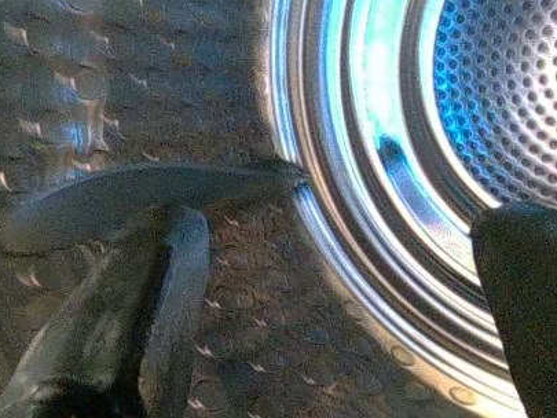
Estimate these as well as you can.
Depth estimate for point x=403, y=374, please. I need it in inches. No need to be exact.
Depth: 19 inches.
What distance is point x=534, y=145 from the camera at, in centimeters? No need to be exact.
I'd estimate 52 centimeters.
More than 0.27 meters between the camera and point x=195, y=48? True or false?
True
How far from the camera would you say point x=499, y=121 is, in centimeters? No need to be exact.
53 centimeters or so.
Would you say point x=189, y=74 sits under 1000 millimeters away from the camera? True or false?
True
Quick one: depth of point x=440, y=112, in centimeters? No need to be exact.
Somewhere near 54 centimeters.
